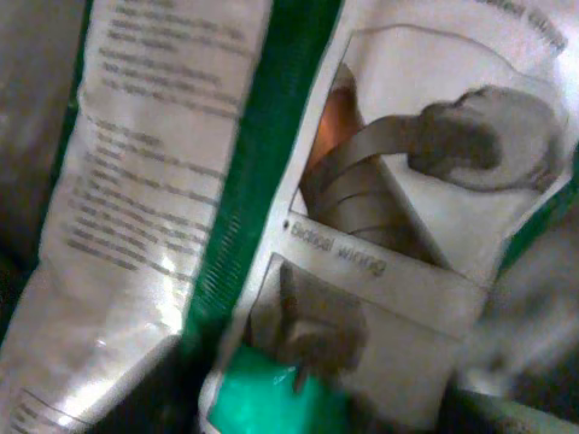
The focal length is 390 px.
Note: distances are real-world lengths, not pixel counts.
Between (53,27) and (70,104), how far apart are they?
0.075 feet

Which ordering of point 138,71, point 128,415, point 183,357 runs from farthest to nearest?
1. point 138,71
2. point 183,357
3. point 128,415

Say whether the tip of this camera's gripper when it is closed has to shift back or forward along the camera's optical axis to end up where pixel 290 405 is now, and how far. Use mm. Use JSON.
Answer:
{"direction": "back", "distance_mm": 28}

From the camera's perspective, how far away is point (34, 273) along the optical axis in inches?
5.20

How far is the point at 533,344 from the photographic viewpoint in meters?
0.127

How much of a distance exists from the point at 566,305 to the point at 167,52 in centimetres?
14.2

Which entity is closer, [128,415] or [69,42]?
[128,415]

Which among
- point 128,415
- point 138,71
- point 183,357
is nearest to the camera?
point 128,415

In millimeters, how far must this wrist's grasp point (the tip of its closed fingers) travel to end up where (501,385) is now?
86

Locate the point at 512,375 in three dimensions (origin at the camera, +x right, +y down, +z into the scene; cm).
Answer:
(7.4, 5.3, 13.1)

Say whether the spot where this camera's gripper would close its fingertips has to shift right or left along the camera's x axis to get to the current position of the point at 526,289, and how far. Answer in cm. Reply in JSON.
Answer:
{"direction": "right", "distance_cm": 7.7}

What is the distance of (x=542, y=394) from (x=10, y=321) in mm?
179

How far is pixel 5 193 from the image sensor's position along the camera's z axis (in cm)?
13.6

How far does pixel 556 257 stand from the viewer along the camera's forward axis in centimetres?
11.9

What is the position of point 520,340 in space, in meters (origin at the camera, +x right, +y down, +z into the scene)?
(0.075, 0.040, 0.128)

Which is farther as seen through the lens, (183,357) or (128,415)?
(183,357)

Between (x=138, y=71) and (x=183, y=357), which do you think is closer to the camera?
(x=183, y=357)

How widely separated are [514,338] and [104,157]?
0.142 metres

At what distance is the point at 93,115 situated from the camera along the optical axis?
0.119m

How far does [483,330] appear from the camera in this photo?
129 mm

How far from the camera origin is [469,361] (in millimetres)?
132

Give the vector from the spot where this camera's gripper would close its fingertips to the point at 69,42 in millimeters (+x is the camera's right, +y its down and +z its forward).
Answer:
(-65, -87, 23)

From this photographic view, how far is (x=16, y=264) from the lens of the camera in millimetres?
139

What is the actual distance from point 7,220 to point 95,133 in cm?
5.3

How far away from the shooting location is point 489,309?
12.7 centimetres

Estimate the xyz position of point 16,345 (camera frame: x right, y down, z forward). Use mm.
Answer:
(-87, 41, 122)

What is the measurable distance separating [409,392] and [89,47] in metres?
0.125
